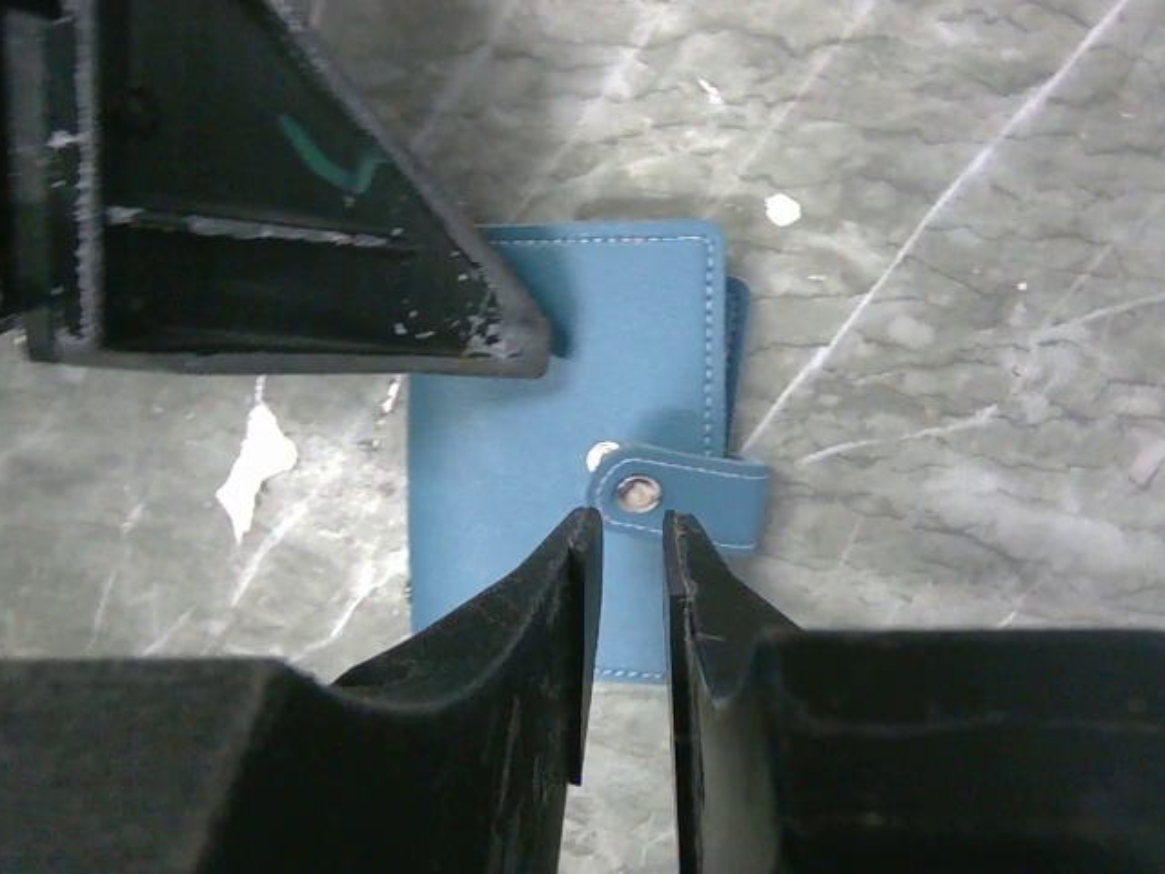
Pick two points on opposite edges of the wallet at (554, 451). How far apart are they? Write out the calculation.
Real size ≈ 7.8 cm
Edges: (408, 451), (727, 451)
Apparent size = 727 − 408 = 319 px
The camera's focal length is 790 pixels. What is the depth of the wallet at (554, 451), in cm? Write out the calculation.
Depth = focal length × real size ÷ apparent size = 790 × 7.8 ÷ 319 = 19.3 cm
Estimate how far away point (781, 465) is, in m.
0.189
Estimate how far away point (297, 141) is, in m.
0.133
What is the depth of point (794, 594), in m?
0.196
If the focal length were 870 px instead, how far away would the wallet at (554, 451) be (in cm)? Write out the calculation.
Depth = focal length × real size ÷ apparent size = 870 × 7.8 ÷ 319 = 21.3 cm
